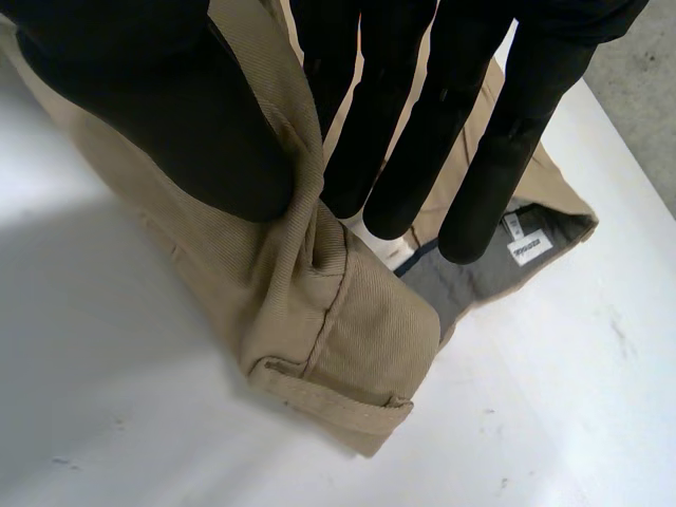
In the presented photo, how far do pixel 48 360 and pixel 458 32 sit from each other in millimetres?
148

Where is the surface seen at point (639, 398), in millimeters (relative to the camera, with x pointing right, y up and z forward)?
(238, -116, 321)

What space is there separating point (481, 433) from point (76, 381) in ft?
0.604

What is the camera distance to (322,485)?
0.503 feet

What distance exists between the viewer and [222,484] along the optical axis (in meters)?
0.135

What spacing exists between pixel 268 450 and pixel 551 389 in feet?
0.649

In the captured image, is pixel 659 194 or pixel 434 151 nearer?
pixel 434 151

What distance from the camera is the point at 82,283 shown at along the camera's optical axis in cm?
13.4

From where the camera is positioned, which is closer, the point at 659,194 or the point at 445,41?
the point at 445,41

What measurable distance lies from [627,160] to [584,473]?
504mm

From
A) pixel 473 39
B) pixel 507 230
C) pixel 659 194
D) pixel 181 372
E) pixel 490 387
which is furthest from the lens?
pixel 659 194

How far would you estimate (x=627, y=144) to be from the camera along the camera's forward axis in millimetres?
615

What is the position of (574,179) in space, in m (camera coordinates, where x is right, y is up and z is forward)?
(0.249, 0.074, 0.429)

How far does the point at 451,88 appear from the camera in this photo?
0.122 m

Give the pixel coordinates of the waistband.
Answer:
(349, 318)

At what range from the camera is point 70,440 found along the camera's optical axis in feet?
0.383

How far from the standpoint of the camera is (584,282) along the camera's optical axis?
34.6 centimetres

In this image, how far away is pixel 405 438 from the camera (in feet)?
0.602
